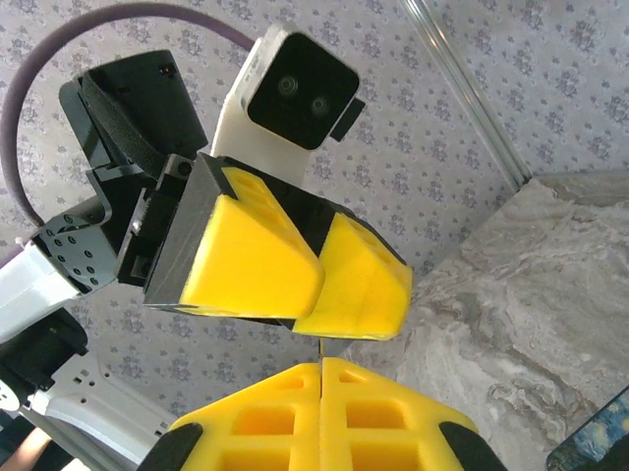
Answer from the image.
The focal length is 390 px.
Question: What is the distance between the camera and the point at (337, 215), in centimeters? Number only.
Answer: 17.4

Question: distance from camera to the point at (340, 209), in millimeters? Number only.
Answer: 184

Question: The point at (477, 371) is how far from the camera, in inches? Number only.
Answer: 19.5

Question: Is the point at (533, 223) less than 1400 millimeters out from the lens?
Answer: yes

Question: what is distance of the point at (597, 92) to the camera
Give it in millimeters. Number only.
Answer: 612

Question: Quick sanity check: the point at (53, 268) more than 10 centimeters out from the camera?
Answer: yes

